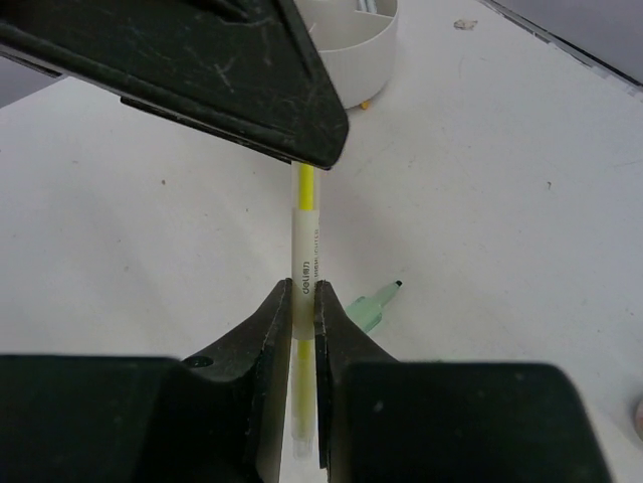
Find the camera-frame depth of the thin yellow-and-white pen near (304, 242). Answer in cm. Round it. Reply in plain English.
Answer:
I'd estimate 14 cm.
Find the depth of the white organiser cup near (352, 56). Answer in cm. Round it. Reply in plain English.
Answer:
I'd estimate 38 cm.
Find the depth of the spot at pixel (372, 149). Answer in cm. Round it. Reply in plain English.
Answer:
I'd estimate 43 cm.
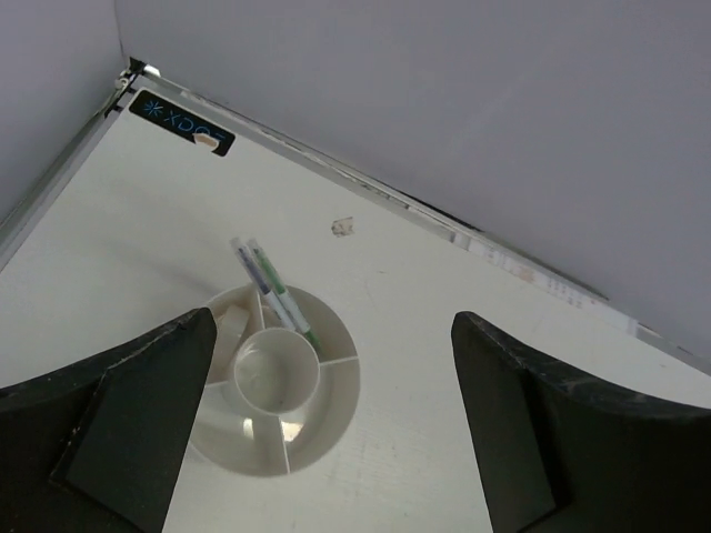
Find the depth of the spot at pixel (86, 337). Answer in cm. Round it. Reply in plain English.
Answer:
I'd estimate 38 cm.
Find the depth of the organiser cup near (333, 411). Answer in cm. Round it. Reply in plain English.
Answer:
I'd estimate 37 cm.
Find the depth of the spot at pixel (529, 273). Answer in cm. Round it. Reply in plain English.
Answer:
I'd estimate 60 cm.
